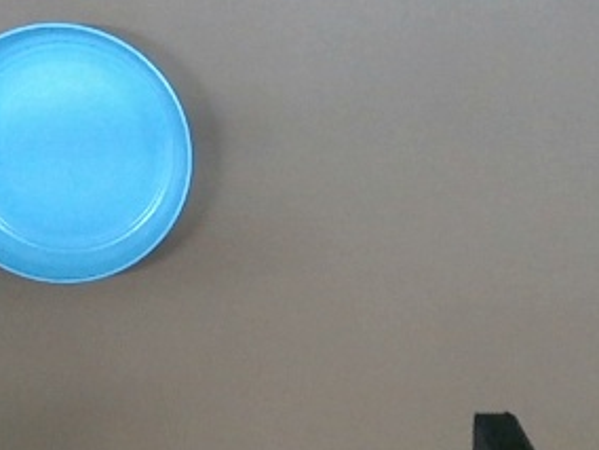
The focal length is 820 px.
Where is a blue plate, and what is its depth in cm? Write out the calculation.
Location: (60, 151)
Edges: (59, 24), (59, 282)
Span in the image = 282 - 24 = 258 px
Actual span ≈ 19.7 cm
Depth = focal length * actual span / span in the image = 820 * 19.7 / 258 = 62.6 cm
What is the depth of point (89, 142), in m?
0.62
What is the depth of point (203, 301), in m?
0.66
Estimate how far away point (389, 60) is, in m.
0.63
